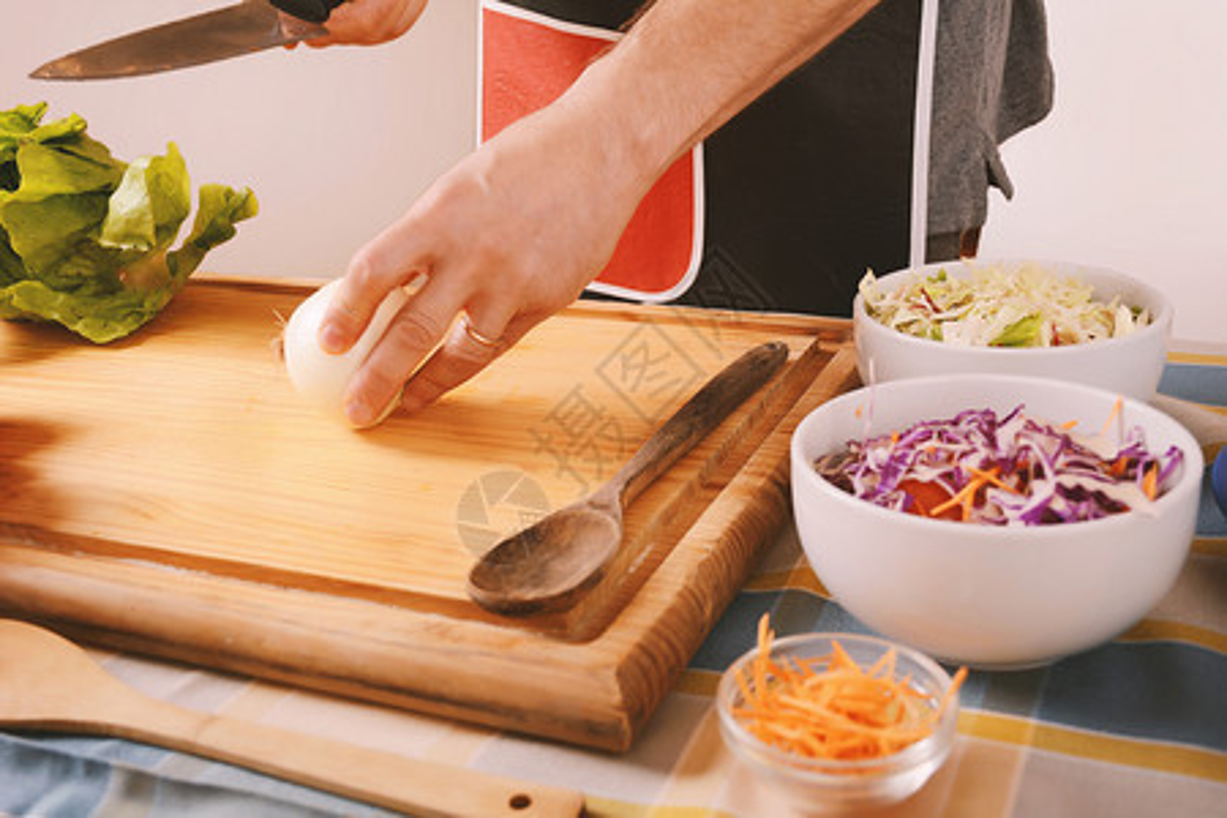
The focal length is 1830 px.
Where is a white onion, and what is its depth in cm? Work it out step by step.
Pixel: (328, 366)
Edges: (312, 404), (339, 282)
Span in the image = sqrt((339 - 312)^2 + (404 - 282)^2) = 125 px
Actual span: about 6.5 cm
Depth = focal length * actual span / span in the image = 1830 * 6.5 / 125 = 95.2 cm
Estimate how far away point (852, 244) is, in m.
1.223
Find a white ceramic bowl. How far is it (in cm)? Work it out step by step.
Pixel: (988, 563)
Edges: (797, 508), (1184, 557)
Span in the image = sqrt((1184 - 797)^2 + (557 - 508)^2) = 390 px
Actual span: about 14.5 cm
Depth = focal length * actual span / span in the image = 1830 * 14.5 / 390 = 68.0 cm
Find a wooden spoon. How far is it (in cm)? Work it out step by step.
Pixel: (598, 516)
Edges: (489, 609), (786, 344)
Span in the image = sqrt((786 - 489)^2 + (609 - 344)^2) = 398 px
Actual span: about 16.7 cm
Depth = focal length * actual span / span in the image = 1830 * 16.7 / 398 = 76.8 cm
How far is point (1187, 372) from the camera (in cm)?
99.7
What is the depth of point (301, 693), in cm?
74.9
